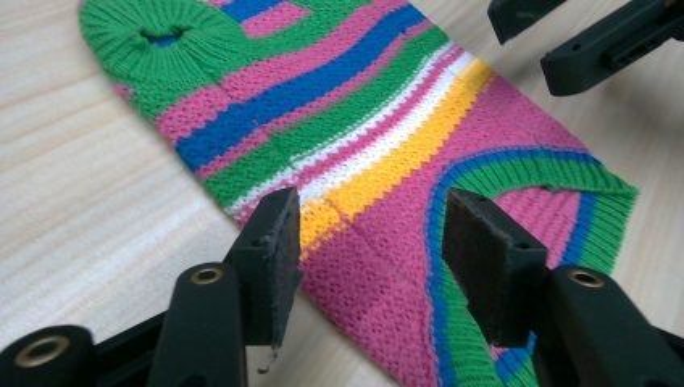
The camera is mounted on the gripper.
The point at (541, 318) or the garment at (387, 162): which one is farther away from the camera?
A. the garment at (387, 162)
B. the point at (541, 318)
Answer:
A
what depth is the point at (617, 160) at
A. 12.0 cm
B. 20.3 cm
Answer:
B
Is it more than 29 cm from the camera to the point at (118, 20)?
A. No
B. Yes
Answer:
A
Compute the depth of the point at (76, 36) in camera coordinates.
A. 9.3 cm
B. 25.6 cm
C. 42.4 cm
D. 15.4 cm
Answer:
D
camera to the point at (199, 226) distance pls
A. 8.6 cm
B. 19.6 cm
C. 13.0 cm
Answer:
C
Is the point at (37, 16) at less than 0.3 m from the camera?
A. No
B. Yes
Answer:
B
